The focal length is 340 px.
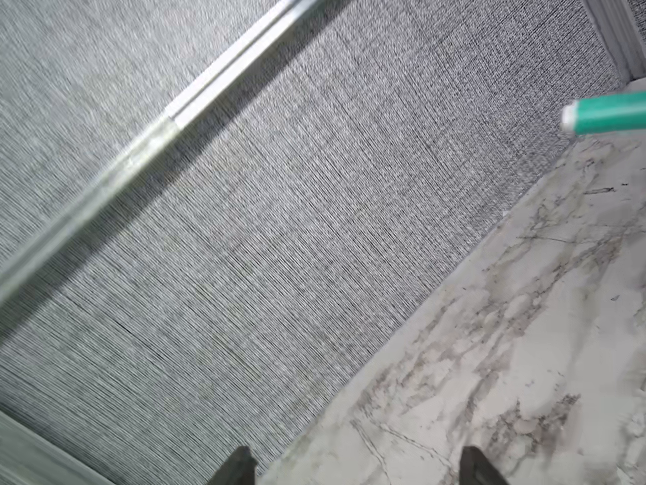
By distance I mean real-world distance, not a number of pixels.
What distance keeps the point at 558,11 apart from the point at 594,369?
0.653m

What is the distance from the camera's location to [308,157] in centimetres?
60.1

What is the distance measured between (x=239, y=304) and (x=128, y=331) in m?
0.181

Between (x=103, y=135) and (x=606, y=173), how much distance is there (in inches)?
29.84

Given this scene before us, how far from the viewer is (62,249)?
0.523 meters

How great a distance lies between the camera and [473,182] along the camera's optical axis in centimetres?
64.1

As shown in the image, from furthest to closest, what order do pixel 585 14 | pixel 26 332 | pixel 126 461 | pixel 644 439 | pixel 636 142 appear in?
pixel 585 14
pixel 126 461
pixel 26 332
pixel 636 142
pixel 644 439

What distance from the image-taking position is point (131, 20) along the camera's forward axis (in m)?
0.544

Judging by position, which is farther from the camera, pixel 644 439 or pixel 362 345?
pixel 362 345

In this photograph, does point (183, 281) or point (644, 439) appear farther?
point (183, 281)

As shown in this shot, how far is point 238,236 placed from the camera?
597 millimetres

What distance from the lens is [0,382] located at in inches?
22.03

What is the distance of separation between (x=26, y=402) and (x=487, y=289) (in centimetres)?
74.7

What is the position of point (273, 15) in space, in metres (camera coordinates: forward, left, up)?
(0.550, 0.072, 0.319)

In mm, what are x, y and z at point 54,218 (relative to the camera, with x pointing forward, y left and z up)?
(514, 373, 28)

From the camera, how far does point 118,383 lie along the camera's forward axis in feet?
1.931

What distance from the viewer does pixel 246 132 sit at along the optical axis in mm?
583

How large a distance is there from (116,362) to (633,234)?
0.765 m

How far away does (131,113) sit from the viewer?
55.4 cm

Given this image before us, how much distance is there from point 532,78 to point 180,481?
963 mm

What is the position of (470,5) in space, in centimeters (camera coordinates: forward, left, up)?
(61.5, -26.7, 39.3)

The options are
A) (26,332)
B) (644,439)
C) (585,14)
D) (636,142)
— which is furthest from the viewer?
(585,14)

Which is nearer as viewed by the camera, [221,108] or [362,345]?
[221,108]
